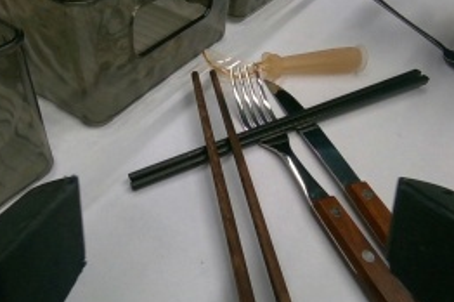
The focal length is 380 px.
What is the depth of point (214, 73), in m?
0.254
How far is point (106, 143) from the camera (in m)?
0.216
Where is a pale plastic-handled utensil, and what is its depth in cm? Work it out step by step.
Position in the image: (333, 61)
Edges: (210, 65), (366, 63)
Span in the image = sqrt((366 - 210)**2 + (65 - 63)**2) = 156 px
Physical span ~ 12.0 cm
Distance = focal length * physical span / span in the image = 380 * 12.0 / 156 = 29.2 cm
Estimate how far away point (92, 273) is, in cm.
16.4
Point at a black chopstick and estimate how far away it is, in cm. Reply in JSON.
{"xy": [409, 80], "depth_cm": 27.8}
